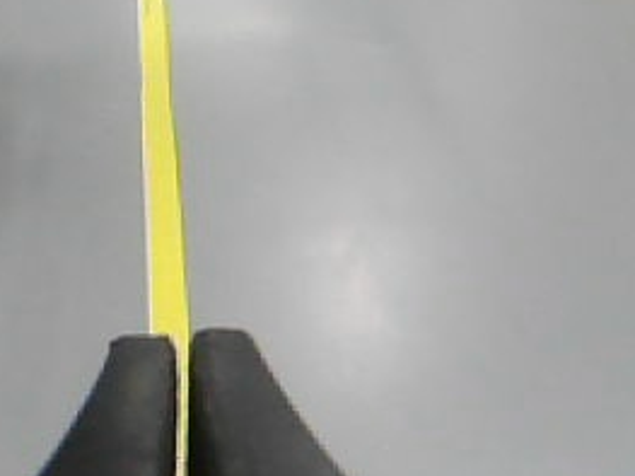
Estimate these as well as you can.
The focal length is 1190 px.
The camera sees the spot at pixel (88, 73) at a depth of 90 in.
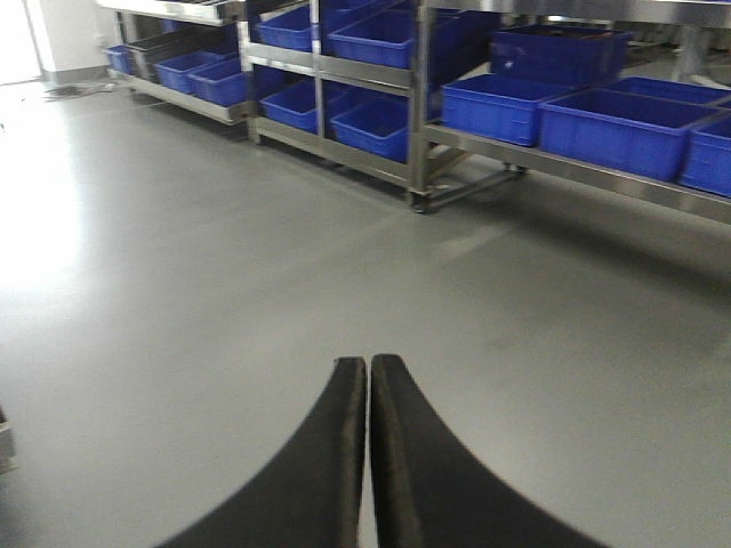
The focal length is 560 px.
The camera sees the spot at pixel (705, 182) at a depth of 65 in.
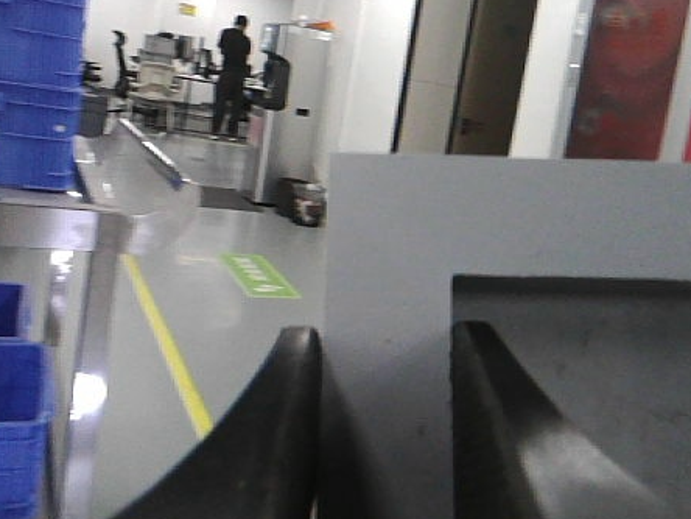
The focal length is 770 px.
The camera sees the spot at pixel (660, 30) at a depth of 105 in.
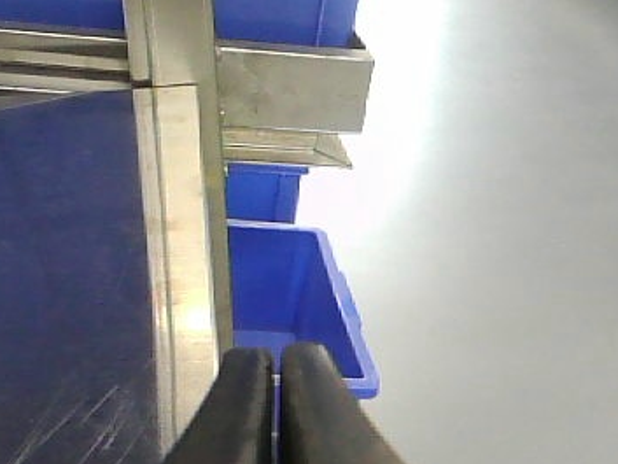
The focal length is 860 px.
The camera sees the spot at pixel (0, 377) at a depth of 14 in.
